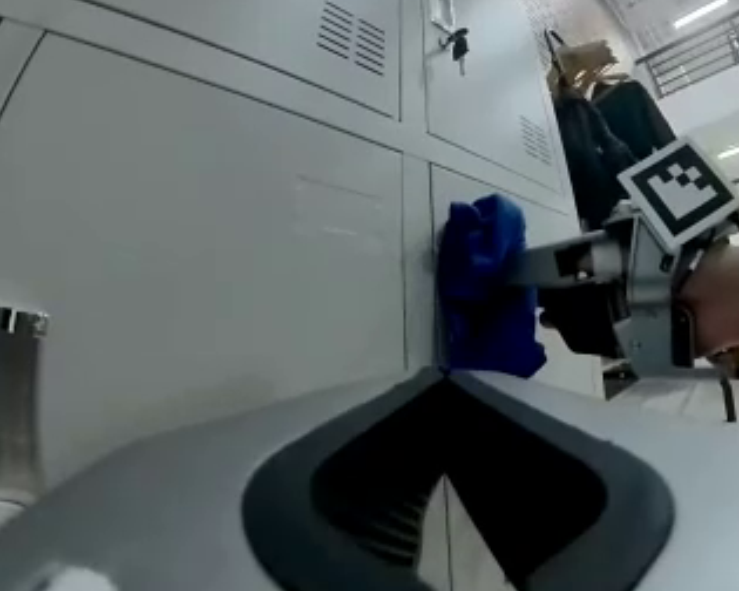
Prompt: Find the distance between the surface at (449, 22) and the camera. Report lengths in inches. No need to be exact.
Response: 14

Prompt: Q: distance between the surface at (571, 242) and the cloth at (486, 287), in inches? No need to be exact.
Response: 3

Prompt: Could you estimate how far the cloth at (486, 287) is from the camera, in inches? No need to be exact.
Response: 10

